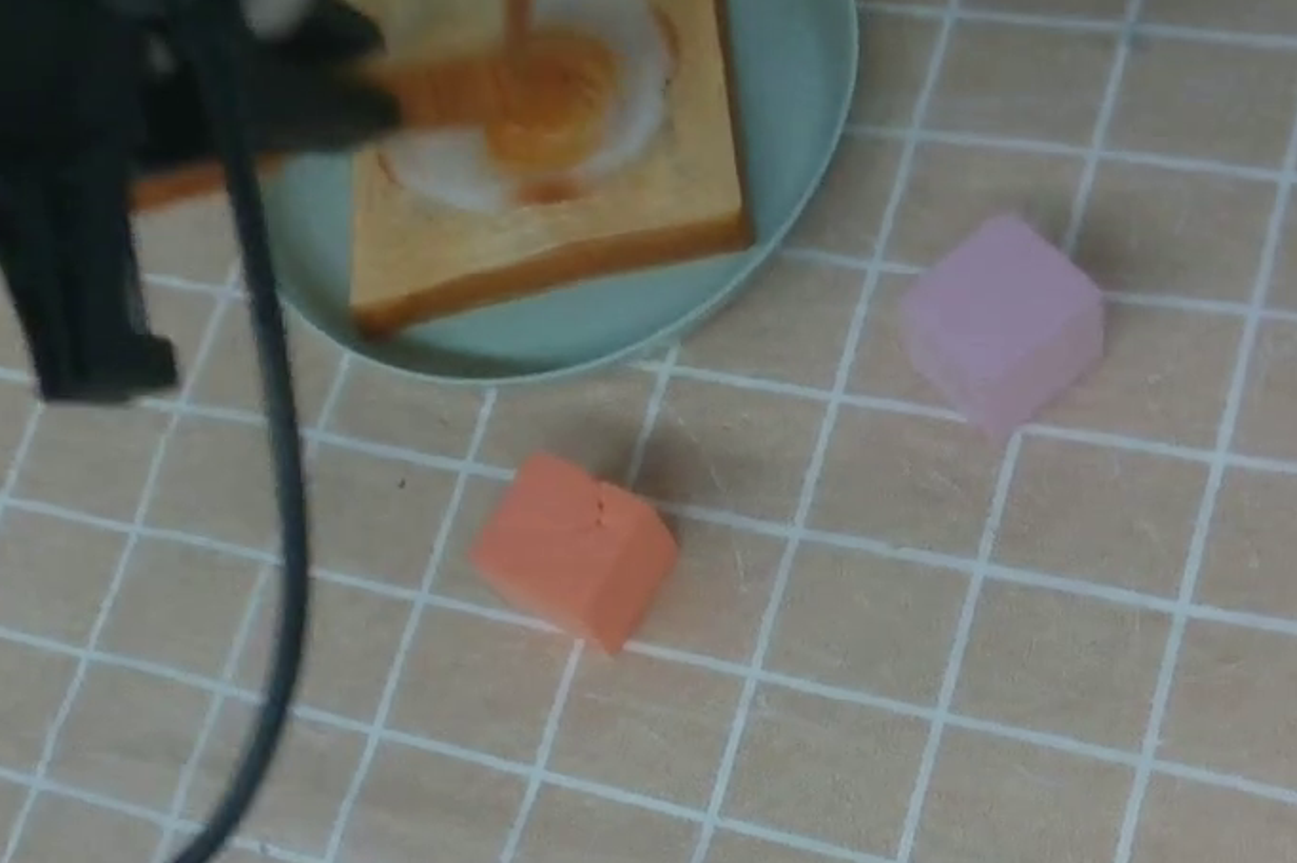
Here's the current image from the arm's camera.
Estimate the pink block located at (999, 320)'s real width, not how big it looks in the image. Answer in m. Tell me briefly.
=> Measured across, the pink block located at (999, 320) comes to 0.044m.
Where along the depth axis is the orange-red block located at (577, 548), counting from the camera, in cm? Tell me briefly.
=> Measured from the camera, the orange-red block located at (577, 548) is 42.8cm away.
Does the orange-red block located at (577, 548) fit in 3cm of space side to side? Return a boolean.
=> false
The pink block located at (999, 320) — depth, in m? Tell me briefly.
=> From the viewpoint of this photo, the pink block located at (999, 320) is 0.416m away.
